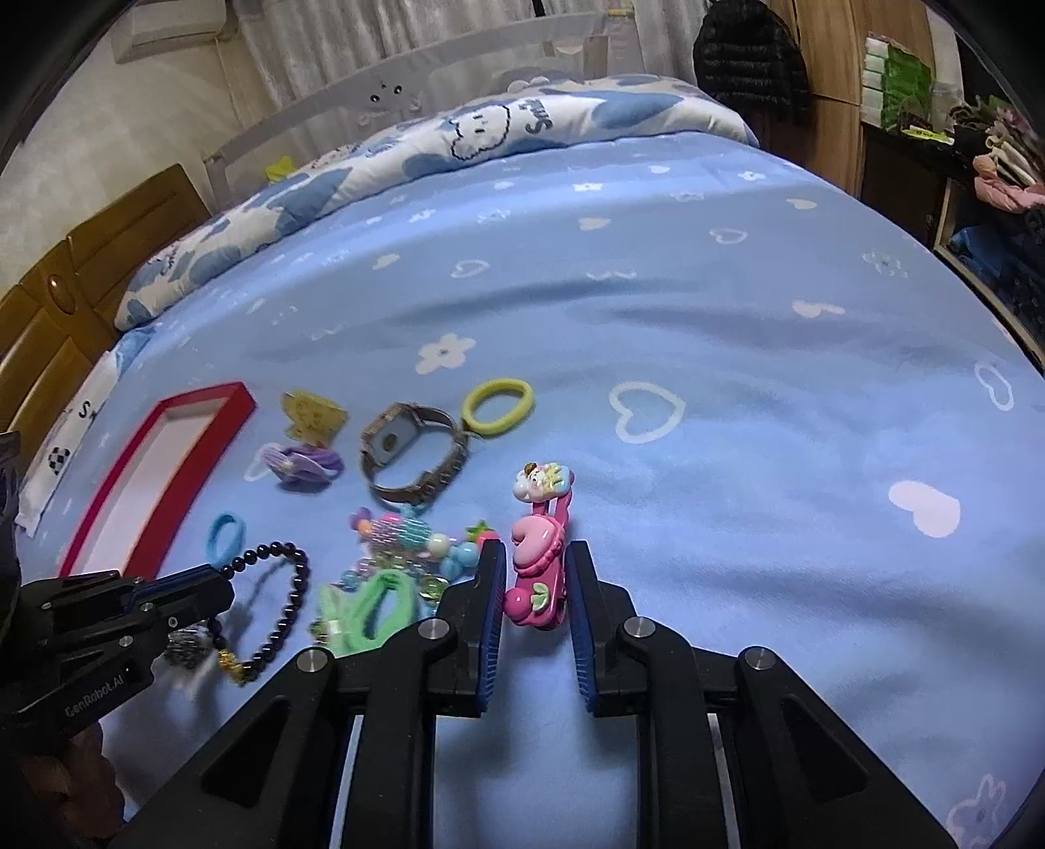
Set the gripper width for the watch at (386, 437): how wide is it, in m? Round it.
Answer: I'd put it at 0.06 metres.
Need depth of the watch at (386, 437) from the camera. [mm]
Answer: The camera is 208 millimetres from the watch at (386, 437).
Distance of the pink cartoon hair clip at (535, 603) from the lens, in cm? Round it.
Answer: The camera is 11 centimetres from the pink cartoon hair clip at (535, 603).
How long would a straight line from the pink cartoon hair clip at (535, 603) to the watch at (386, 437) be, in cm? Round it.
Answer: That's roughly 14 centimetres.
